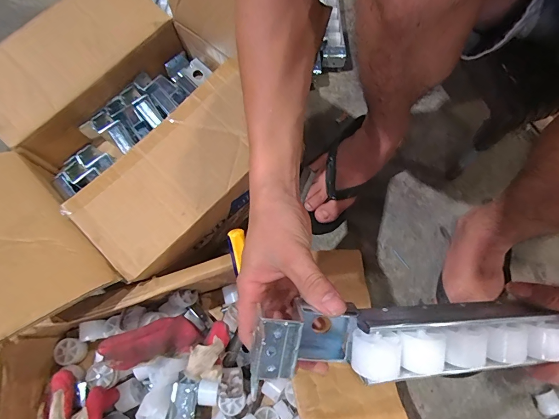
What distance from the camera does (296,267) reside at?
26.4cm

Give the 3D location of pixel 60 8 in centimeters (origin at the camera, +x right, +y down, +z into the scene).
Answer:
(-31.7, -29.1, 49.4)

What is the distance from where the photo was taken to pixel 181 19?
0.504 meters

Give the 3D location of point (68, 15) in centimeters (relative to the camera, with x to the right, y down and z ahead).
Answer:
(-30.0, -27.5, 48.4)

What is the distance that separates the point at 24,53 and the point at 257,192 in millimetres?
451

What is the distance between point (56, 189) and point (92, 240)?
148 mm

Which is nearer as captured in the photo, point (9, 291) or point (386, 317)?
point (386, 317)

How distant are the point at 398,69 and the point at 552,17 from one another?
22.8 centimetres

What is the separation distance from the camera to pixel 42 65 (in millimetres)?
497

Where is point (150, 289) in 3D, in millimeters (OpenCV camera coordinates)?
(-156, 96, 414)

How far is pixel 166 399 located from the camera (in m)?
0.438

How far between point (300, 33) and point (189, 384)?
429 mm

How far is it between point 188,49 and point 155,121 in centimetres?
13.8

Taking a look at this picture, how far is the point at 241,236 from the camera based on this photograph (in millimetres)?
393

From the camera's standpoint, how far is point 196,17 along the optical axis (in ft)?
1.584

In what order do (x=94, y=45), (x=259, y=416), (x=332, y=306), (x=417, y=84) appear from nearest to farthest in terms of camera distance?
1. (x=332, y=306)
2. (x=417, y=84)
3. (x=259, y=416)
4. (x=94, y=45)

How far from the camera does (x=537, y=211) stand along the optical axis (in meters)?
0.348

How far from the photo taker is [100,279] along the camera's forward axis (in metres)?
0.387

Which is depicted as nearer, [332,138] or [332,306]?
[332,306]

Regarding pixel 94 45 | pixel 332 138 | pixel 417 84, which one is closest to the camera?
pixel 417 84

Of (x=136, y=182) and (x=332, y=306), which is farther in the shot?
(x=136, y=182)

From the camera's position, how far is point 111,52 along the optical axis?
0.530 m

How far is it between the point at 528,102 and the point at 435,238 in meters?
0.227
